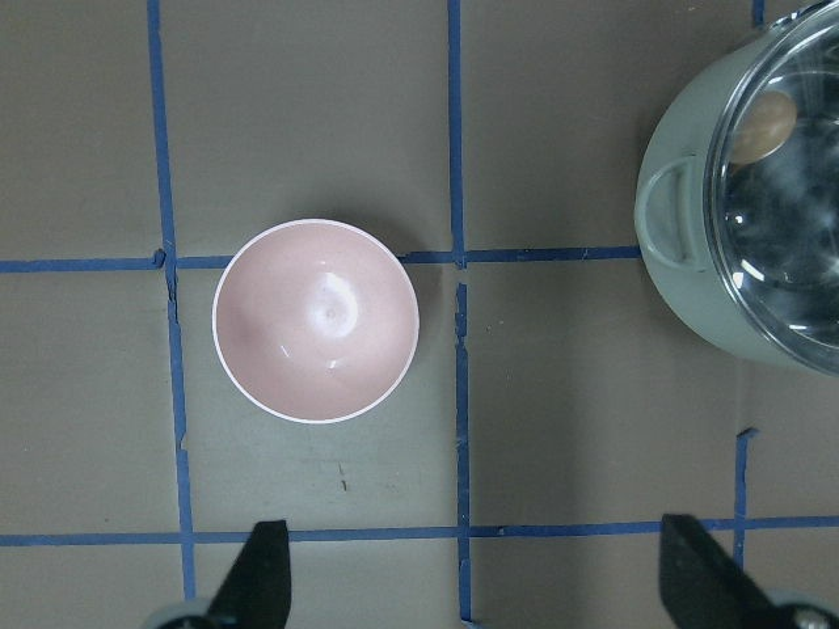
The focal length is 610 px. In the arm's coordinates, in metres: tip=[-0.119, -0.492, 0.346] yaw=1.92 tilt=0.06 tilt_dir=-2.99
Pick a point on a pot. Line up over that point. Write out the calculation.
Pot: pixel (738, 197)
Going straight down, the gripper lands at: (436, 363)
Error right in the picture ≈ 0.230 m
Error up in the picture ≈ 0.128 m
Picture right, in the arm's axes = (cos(yaw), sin(yaw)) = (cos(1.92), sin(1.92)) = (-0.342, 0.940)
Picture up, in the arm's axes = (-sin(yaw), cos(yaw)) = (-0.940, -0.342)
Move = error right * picture right + error up * picture up = 0.230 * (-0.342, 0.940) + 0.128 * (-0.940, -0.342) = (-0.199, 0.172) m
Goal = tip + move = (-0.119, -0.492) + (-0.199, 0.172) = (-0.318, -0.320) m
Distance to move = sqrt((-0.199)^2 + 0.172^2) = 0.263 m
Lined up before the move (within 0.02 m)? 0.263 >= 0.02, so no
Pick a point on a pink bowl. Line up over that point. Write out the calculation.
Pink bowl: pixel (316, 315)
Going straight down, the gripper lands at: (436, 363)
Error right in the picture ≈ -0.098 m
Error up in the picture ≈ 0.043 m
Picture right, in the arm's axes = (cos(yaw), sin(yaw)) = (cos(1.92), sin(1.92)) = (-0.342, 0.940)
Picture up, in the arm's axes = (-sin(yaw), cos(yaw)) = (-0.940, -0.342)
Move = error right * picture right + error up * picture up = -0.098 * (-0.342, 0.940) + 0.043 * (-0.940, -0.342) = (-0.007, -0.107) m
Goal = tip + move = (-0.119, -0.492) + (-0.007, -0.107) = (-0.126, -0.599) m
Distance to move = sqrt((-0.007)^2 + (-0.107)^2) = 0.107 m
Lined up before the move (within 0.02 m)? 0.107 >= 0.02, so no
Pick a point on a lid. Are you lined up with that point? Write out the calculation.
Lid: pixel (774, 160)
Going straight down, the gripper lands at: (436, 363)
Error right in the picture ≈ 0.255 m
Error up in the picture ≈ 0.155 m
Picture right, in the arm's axes = (cos(yaw), sin(yaw)) = (cos(1.92), sin(1.92)) = (-0.342, 0.940)
Picture up, in the arm's axes = (-sin(yaw), cos(yaw)) = (-0.940, -0.342)
Move = error right * picture right + error up * picture up = 0.255 * (-0.342, 0.940) + 0.155 * (-0.940, -0.342) = (-0.233, 0.187) m
Goal = tip + move = (-0.119, -0.492) + (-0.233, 0.187) = (-0.352, -0.305) m
Distance to move = sqrt((-0.233)^2 + 0.187^2) = 0.299 m
Lined up (within 0.02 m)? 0.299 >= 0.02, so no
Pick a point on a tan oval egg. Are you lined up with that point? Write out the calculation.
Tan oval egg: pixel (767, 125)
Going straight down, the gripper lands at: (436, 363)
Error right in the picture ≈ 0.232 m
Error up in the picture ≈ 0.173 m
Picture right, in the arm's axes = (cos(yaw), sin(yaw)) = (cos(1.92), sin(1.92)) = (-0.342, 0.940)
Picture up, in the arm's axes = (-sin(yaw), cos(yaw)) = (-0.940, -0.342)
Move = error right * picture right + error up * picture up = 0.232 * (-0.342, 0.940) + 0.173 * (-0.940, -0.342) = (-0.242, 0.159) m
Goal = tip + move = (-0.119, -0.492) + (-0.242, 0.159) = (-0.361, -0.333) m
Distance to move = sqrt((-0.242)^2 + 0.159^2) = 0.290 m
Lined up (within 0.02 m)? 0.290 >= 0.02, so no
